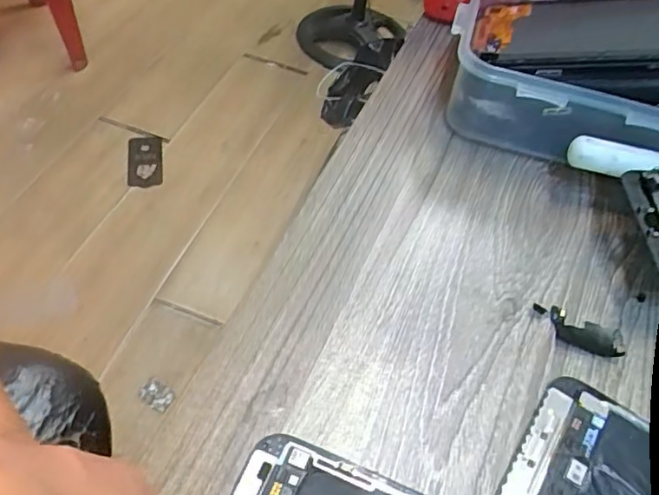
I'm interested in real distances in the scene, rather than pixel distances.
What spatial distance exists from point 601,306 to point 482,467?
0.097 metres

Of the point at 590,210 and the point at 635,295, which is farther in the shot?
the point at 590,210

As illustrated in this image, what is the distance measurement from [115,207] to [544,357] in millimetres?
1108

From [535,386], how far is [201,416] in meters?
0.130

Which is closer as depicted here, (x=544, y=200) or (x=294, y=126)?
(x=544, y=200)

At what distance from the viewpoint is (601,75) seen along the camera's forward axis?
27.0 cm

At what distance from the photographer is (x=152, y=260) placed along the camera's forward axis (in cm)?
118.9

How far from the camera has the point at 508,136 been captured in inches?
12.23

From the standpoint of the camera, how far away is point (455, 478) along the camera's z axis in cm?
21.0

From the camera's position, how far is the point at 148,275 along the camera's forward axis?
3.873 feet

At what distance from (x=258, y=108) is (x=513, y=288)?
1.201 m

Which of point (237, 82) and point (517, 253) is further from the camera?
point (237, 82)

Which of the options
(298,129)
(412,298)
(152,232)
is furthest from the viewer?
(298,129)

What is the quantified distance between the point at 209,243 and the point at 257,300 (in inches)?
36.16

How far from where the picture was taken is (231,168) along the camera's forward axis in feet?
4.209

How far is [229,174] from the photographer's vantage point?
1.272m

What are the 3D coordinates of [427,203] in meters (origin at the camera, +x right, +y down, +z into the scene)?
(0.048, -0.022, 0.288)

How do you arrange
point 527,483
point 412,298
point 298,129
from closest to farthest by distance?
point 527,483
point 412,298
point 298,129

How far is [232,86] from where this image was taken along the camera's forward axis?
1.449 meters

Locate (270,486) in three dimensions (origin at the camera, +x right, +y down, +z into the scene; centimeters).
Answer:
(-2.0, 8.0, 19.7)

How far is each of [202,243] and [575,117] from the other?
0.922m

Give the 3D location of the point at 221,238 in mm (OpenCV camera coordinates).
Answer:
(-212, -18, 1150)

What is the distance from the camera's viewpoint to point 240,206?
121.5 cm
